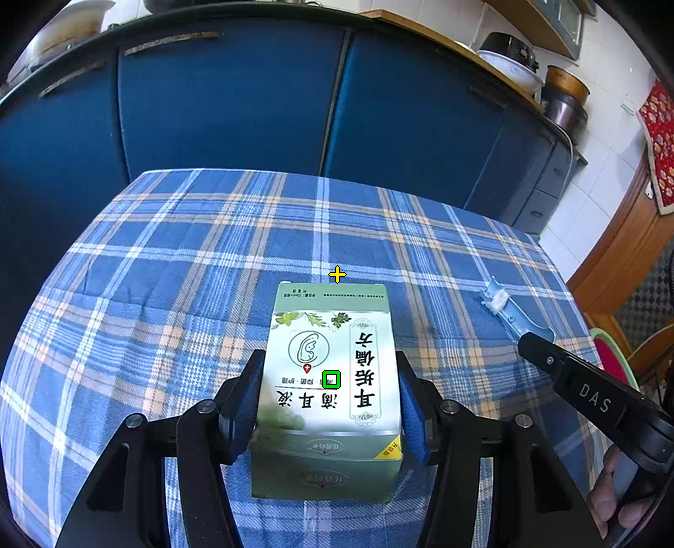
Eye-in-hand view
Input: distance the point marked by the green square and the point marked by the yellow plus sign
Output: 9.4 cm
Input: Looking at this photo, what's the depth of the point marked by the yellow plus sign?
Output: 17.9 cm
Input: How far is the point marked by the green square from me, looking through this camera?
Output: 9.6 cm
